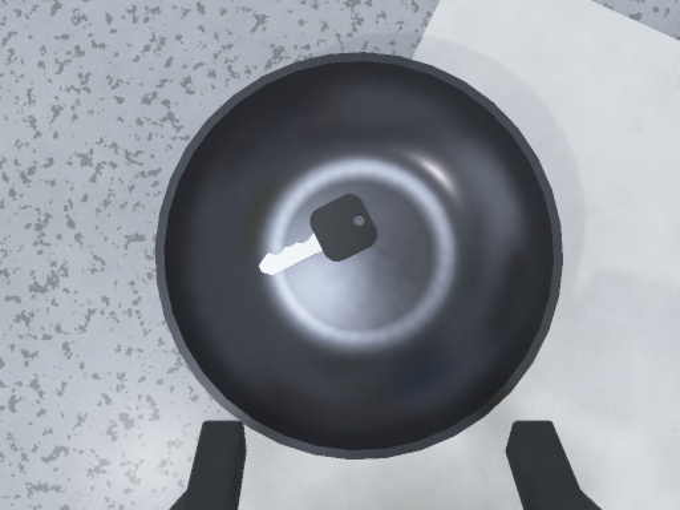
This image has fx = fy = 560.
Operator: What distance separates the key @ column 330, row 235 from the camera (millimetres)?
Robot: ~204 mm.
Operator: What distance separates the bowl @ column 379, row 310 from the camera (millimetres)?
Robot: ~206 mm.
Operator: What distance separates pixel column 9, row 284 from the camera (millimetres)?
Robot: ~217 mm.
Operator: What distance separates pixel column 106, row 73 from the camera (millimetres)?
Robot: ~218 mm.
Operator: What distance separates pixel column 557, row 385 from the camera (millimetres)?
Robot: ~208 mm.
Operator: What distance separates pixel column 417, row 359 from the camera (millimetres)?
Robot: ~202 mm.
